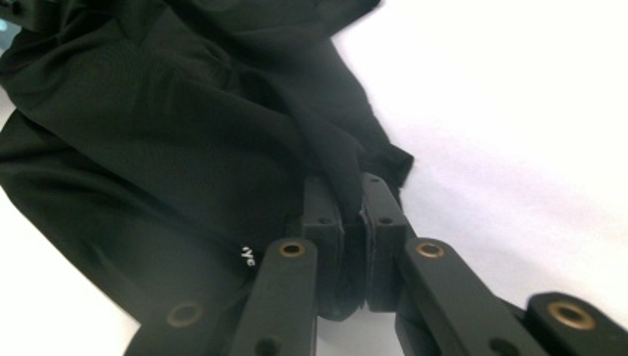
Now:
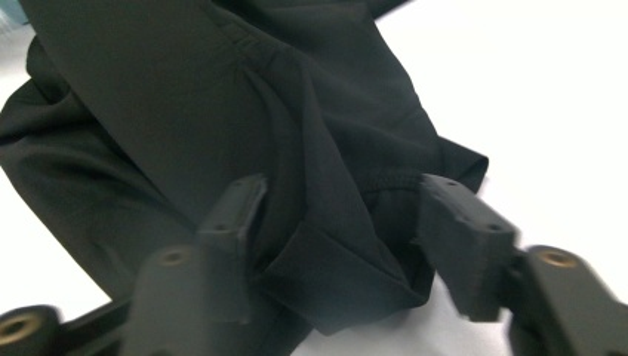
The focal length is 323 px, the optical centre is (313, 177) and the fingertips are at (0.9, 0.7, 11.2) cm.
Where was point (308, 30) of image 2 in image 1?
[267, 49]
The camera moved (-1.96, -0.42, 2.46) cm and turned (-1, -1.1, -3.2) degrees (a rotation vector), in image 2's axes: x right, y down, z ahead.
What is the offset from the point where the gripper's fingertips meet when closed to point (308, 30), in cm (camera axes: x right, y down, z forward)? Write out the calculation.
Same point in image 1: (267, 49)
Lens distortion: small
With the camera's turn undone = (267, 49) rotated by (1, 1.1, 3.2) degrees = (280, 41)
Parallax in x = 280 - 308 = -28 px
Pixels from centre = 280 - 313 = -33 px
Depth = (focal length · move right - pixels from centre · move ahead) / parallax = (323 · (-1.96) - (-33) · 2.46) / (-28) = (-633.08 - (-81.18)) / (-28) = -551.9 / (-28) = 19.7 cm
Right of the camera = (x - centre x) · depth / focal length = (308 - 313) · 19.7 / 323 = -0.3 cm
Down from the camera = (y - centre y) · depth / focal length = (30 - 177) · 19.7 / 323 = -9.0 cm
Offset = (right, down, depth) - fingertips = (-0.3, -9.0, 19.7) - (0.9, 0.7, 11.2) = (-1.2, -9.7, 8.5) cm
Between the fingers? no
